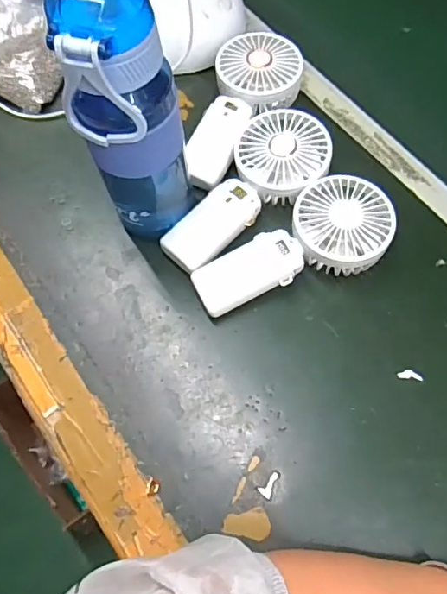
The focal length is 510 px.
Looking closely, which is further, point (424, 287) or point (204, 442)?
point (424, 287)

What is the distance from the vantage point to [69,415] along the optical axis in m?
0.414

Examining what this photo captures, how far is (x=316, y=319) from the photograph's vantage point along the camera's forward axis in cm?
43.8

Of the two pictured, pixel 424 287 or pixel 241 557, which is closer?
pixel 241 557

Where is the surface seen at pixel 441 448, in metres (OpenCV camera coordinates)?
(0.173, 0.120, 0.388)

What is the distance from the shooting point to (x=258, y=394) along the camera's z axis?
41.4cm

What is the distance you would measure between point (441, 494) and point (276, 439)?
132 millimetres

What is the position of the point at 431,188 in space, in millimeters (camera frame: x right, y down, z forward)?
(210, -110, 498)

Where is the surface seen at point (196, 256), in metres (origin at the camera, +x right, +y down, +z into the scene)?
(-0.023, -0.035, 0.443)

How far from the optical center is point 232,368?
16.72 inches

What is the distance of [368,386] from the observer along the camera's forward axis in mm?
413

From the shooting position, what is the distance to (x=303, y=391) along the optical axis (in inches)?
16.27

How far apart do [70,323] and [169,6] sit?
33.8cm

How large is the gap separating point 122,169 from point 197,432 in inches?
8.54

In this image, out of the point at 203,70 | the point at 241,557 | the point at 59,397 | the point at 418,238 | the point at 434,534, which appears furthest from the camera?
the point at 203,70

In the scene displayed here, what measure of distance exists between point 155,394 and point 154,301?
3.32 inches

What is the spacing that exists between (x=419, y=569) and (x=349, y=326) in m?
0.190

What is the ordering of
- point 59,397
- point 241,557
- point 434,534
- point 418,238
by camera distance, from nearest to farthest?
point 241,557, point 434,534, point 59,397, point 418,238

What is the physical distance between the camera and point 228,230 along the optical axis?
1.481 ft

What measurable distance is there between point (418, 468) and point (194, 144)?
348 mm

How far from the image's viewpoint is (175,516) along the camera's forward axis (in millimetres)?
378

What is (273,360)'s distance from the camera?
1.395ft
